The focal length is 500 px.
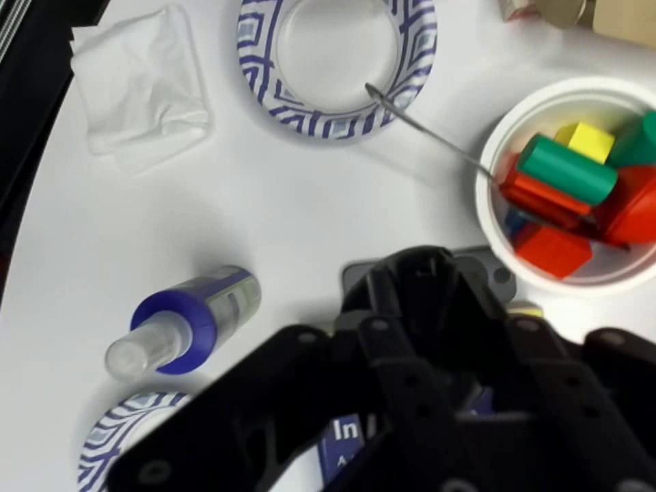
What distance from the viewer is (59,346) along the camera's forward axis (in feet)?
1.47

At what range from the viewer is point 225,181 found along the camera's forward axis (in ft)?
1.40

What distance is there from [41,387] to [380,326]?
1.432 feet

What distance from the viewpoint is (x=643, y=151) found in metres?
0.34

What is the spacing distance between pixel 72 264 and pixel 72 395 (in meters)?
0.12

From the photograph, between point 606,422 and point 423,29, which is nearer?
point 606,422

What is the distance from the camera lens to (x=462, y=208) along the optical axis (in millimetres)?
415

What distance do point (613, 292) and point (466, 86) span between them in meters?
0.19

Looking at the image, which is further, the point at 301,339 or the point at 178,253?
the point at 178,253

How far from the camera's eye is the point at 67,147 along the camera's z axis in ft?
1.42

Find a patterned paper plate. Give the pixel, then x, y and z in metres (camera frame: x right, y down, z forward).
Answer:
(335, 61), at (0.006, -0.150, 0.410)

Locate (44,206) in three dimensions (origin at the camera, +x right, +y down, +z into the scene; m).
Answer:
(-0.246, -0.034, 0.437)

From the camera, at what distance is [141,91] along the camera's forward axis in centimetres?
41.7

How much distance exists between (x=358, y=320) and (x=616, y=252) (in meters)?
0.32

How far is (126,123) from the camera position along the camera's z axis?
41.9cm

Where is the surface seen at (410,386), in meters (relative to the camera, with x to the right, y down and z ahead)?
(0.016, 0.027, 0.095)

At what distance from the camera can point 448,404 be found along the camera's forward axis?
0.300 ft

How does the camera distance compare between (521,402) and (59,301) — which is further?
(59,301)
